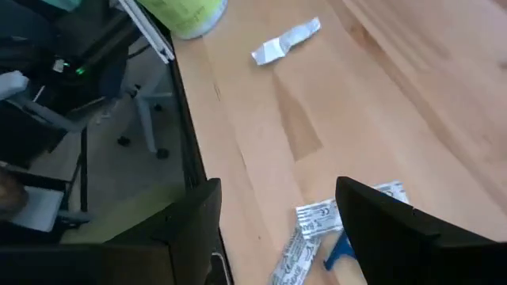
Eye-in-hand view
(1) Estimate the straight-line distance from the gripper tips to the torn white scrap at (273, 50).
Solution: From the end effector fingertips to the torn white scrap at (273, 50) it is 0.232 meters.
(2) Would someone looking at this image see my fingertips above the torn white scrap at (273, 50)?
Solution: No.
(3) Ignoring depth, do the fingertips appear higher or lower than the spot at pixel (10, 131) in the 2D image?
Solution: The fingertips are lower in the 2D image.
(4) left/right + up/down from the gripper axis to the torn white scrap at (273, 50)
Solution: In gripper coordinates, pointing the fingers straight at the torn white scrap at (273, 50) calls for a shift of 0.007 meters right and 0.051 meters up.
